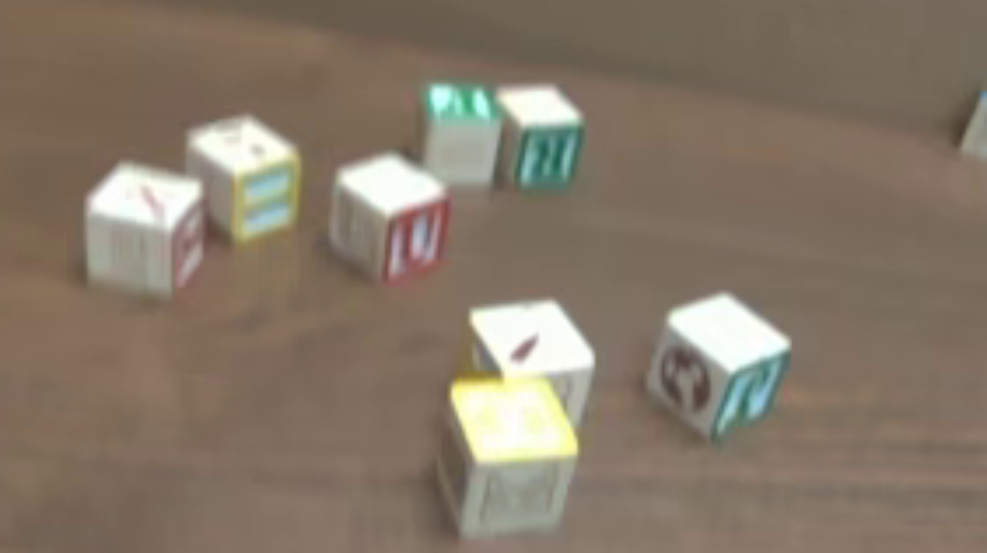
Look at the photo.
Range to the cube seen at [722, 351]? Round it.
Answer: 35 cm.
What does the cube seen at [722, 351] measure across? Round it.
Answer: 5 cm.
